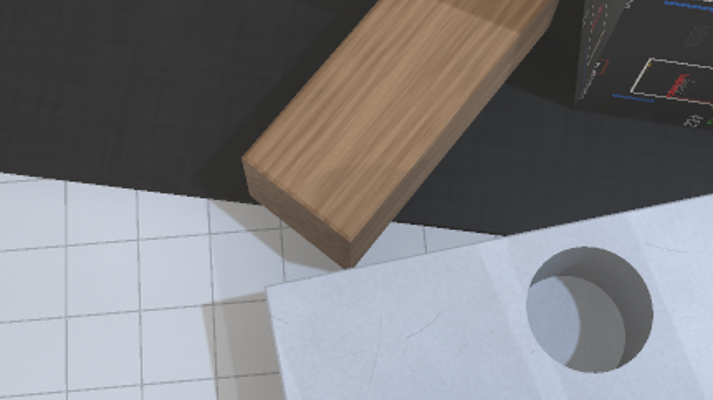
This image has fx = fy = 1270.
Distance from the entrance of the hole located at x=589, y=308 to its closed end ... 1.1 inches
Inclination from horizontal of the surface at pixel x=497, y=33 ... 0°
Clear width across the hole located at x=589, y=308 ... 1.1 inches
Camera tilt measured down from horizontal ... 74°
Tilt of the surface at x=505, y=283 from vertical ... 90°
